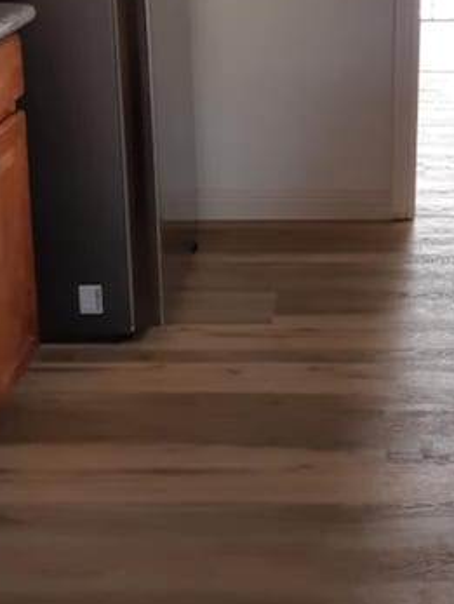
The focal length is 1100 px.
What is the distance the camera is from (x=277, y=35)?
11.5ft

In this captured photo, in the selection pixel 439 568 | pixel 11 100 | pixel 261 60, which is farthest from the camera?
pixel 261 60

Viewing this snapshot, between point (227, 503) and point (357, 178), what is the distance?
168cm

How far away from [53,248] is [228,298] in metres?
0.58

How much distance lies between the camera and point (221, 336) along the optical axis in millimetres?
2955

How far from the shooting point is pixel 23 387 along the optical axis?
2745 millimetres

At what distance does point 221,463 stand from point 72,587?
45 cm

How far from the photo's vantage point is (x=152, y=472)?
7.86ft

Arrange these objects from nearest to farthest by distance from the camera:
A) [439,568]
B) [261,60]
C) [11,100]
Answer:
[439,568] → [11,100] → [261,60]

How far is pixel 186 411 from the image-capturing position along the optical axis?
8.57ft

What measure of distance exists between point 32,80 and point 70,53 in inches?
4.5

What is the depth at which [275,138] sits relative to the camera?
3.65 metres

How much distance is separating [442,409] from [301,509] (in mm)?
496

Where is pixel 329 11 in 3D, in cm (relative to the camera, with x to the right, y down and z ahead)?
(33, -93, 345)

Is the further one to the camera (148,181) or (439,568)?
(148,181)

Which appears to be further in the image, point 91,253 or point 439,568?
point 91,253

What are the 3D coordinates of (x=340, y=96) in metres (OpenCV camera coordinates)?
(0.37, -0.67, 3.56)

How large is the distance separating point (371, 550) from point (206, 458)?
0.46m

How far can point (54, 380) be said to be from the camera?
9.09ft

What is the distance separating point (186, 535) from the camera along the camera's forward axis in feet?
7.20

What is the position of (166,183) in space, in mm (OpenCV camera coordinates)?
(-163, -317, 2963)

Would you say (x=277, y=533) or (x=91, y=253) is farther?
(x=91, y=253)

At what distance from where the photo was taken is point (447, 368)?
2.75m
